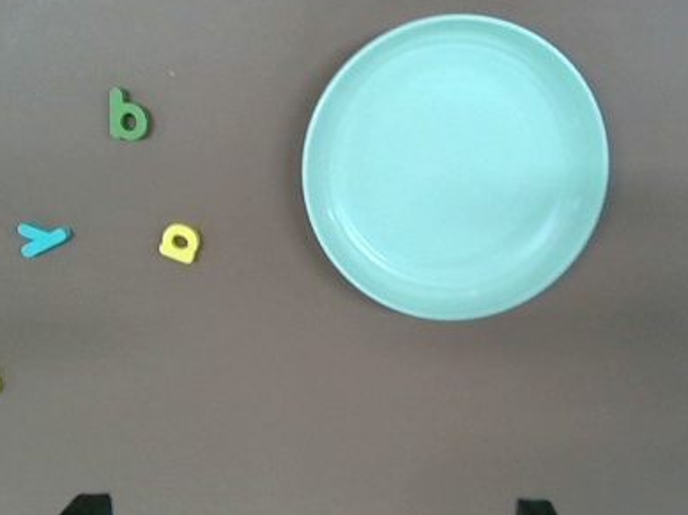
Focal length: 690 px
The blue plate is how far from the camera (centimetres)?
46.0 cm
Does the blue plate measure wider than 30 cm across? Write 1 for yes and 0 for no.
0
